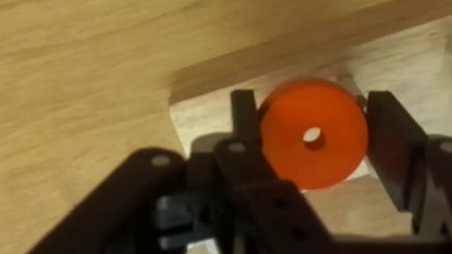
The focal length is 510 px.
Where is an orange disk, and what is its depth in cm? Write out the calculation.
Position in the image: (314, 126)
Edges: (309, 78), (320, 188)
Span in the image = √((320 − 309)² + (188 − 78)²) = 111 px
Actual span ≈ 3.5 cm
Distance = focal length × actual span / span in the image = 510 × 3.5 / 111 = 16.1 cm
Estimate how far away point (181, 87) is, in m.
0.206
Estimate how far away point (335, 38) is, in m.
0.199
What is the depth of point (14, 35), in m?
0.200
